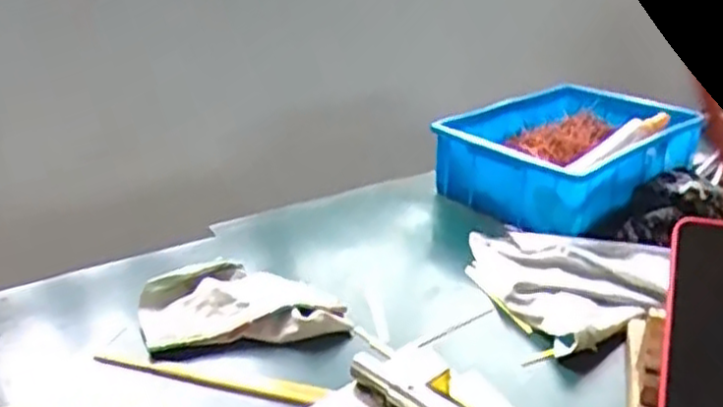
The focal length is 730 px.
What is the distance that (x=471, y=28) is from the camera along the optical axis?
5.298 feet

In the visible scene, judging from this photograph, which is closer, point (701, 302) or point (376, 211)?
point (701, 302)

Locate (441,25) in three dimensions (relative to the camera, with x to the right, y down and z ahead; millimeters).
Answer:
(172, -386, 1593)

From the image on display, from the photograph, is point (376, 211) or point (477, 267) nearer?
point (477, 267)

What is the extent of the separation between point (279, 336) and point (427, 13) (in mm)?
1110

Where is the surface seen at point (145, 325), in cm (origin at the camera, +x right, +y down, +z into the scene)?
(-18.2, 10.3, 61.0)

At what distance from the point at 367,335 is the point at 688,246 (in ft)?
0.844

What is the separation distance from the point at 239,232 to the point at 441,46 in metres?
0.971

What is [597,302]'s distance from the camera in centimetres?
65.9

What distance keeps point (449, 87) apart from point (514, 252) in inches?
39.36

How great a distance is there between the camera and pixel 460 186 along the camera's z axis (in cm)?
86.3

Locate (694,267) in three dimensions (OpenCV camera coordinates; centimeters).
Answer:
(24.0, 4.6, 53.8)

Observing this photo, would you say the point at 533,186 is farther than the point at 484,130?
No

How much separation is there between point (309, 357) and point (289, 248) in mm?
259

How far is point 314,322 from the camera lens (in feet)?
1.982

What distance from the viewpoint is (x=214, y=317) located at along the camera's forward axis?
616mm

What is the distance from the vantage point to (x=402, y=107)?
5.325 ft

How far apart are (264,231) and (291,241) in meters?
0.044

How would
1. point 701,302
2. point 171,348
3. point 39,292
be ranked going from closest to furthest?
1. point 701,302
2. point 171,348
3. point 39,292

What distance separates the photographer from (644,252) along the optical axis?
0.725 m

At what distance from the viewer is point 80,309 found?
64.9 centimetres

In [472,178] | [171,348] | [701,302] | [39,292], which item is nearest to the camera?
[701,302]

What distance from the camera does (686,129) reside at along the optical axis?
887 mm
